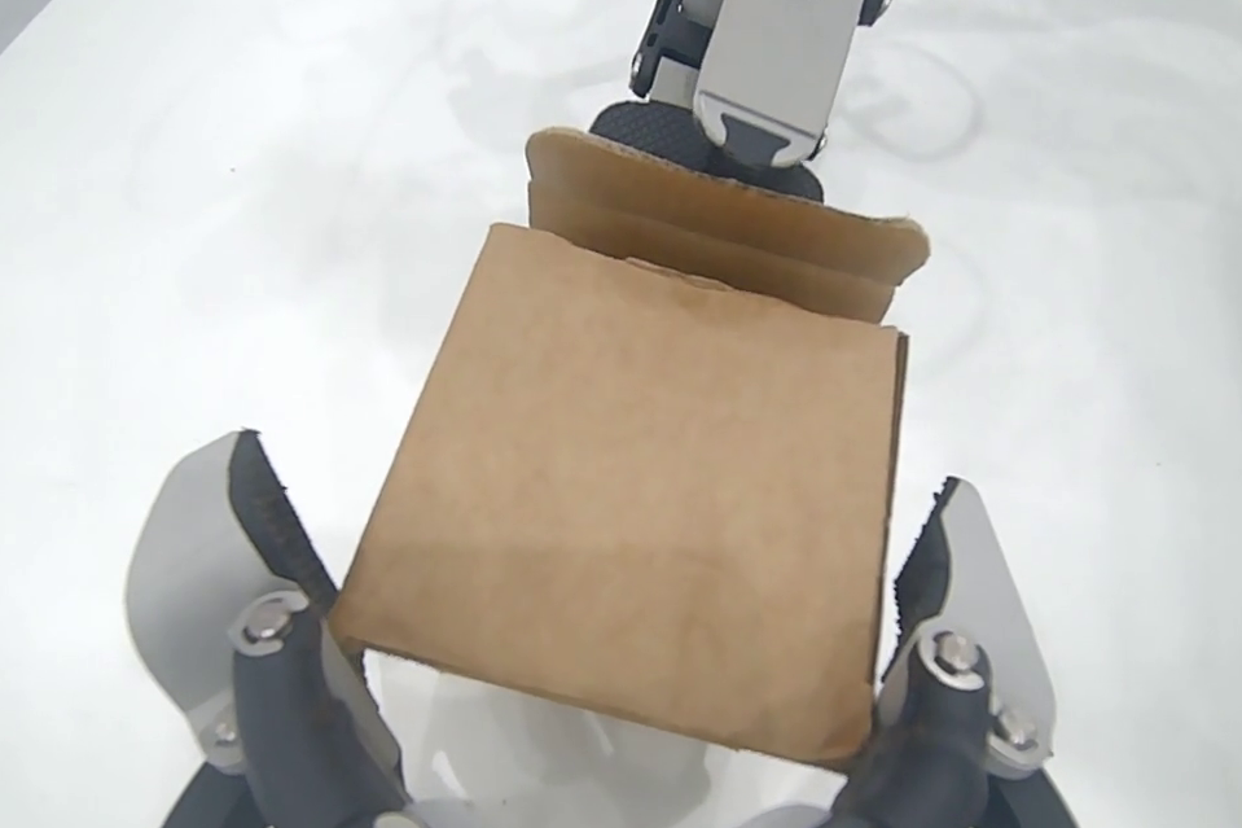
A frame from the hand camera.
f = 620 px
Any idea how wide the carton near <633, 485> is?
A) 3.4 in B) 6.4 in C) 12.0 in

A

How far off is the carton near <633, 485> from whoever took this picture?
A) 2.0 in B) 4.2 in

B

